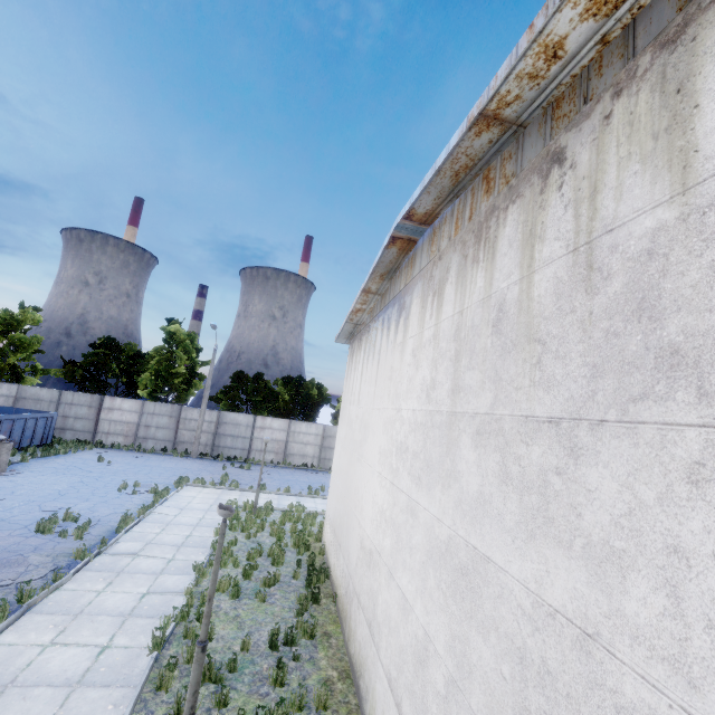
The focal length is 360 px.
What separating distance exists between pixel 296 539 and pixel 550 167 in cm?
1342

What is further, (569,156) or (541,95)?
(541,95)

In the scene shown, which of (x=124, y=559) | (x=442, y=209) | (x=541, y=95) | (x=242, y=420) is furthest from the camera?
(x=242, y=420)

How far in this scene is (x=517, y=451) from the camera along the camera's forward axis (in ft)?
10.7

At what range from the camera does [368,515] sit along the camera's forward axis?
7.85m

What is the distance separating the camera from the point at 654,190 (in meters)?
2.33

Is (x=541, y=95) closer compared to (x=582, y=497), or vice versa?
(x=582, y=497)

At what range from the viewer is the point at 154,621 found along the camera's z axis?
312 inches

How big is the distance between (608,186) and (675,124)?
1.63ft

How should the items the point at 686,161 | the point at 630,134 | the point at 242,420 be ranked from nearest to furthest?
the point at 686,161 < the point at 630,134 < the point at 242,420

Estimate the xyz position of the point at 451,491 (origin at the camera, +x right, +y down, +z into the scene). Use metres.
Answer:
(1.14, 1.62, 4.33)

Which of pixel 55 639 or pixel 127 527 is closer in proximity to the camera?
pixel 55 639

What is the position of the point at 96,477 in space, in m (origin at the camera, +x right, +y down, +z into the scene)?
(-13.53, 6.23, 18.55)

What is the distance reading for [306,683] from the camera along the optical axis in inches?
266

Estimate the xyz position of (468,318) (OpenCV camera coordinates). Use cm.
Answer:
(144, -50, 463)

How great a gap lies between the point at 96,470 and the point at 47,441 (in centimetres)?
780

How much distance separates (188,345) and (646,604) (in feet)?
108

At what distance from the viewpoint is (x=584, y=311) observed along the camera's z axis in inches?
108

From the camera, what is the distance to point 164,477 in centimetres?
2045

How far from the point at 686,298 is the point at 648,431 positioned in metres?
0.79

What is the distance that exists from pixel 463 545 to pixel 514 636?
1.01m

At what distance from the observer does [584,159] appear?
3010 mm

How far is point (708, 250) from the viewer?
195 cm
